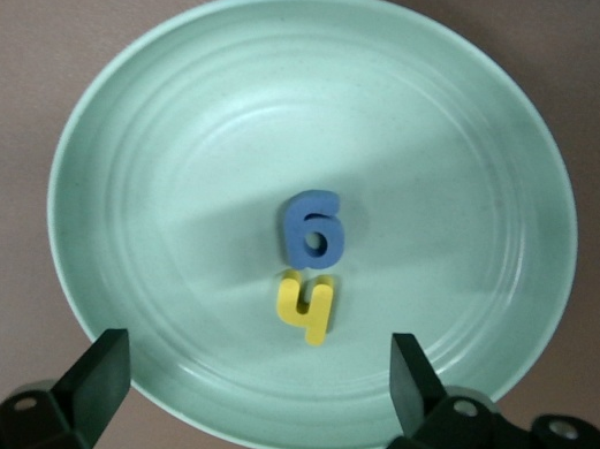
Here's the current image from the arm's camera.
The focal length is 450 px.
how far left right up down to get on the green plate @ (x=258, y=98)
Answer in centimeters. Roughly is fine. Number only. Count right and up as positive.

0, 10

